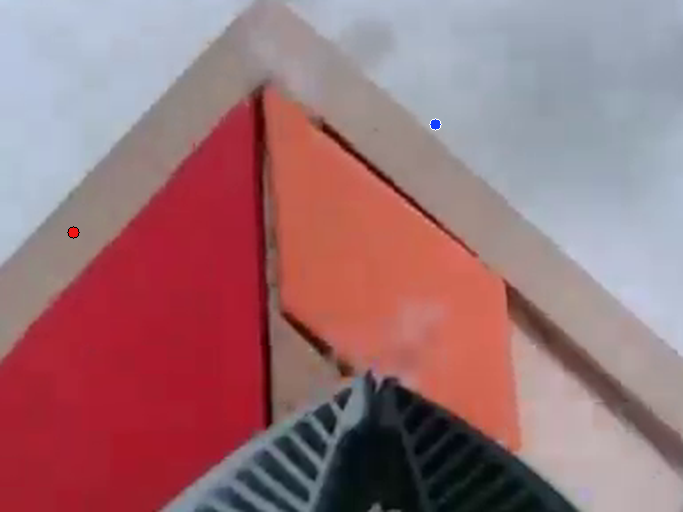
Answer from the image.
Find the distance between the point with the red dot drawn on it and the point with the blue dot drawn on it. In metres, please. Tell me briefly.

About 0.060 m, straight-line.

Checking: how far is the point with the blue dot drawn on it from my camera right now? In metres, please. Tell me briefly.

That's 0.133 m.

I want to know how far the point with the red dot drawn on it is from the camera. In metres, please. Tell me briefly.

Roughly 0.129 m from the viewpoint.

